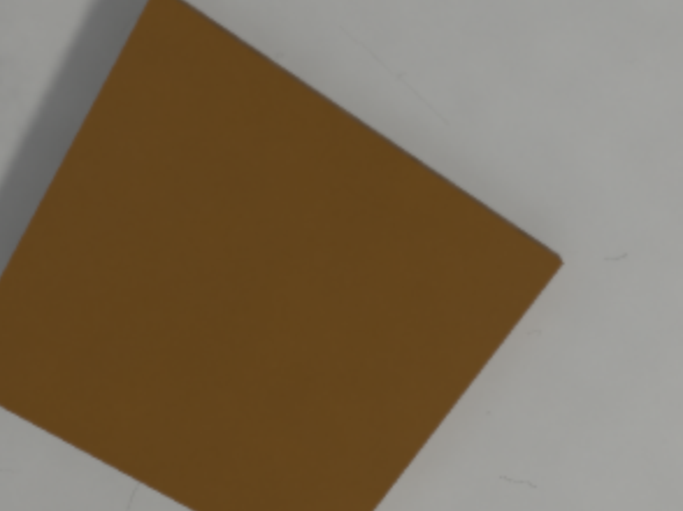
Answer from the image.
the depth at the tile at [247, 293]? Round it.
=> 19cm
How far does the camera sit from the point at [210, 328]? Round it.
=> 19cm
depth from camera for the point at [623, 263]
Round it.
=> 19cm
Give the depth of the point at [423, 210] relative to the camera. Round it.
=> 18cm
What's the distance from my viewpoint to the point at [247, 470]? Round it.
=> 20cm
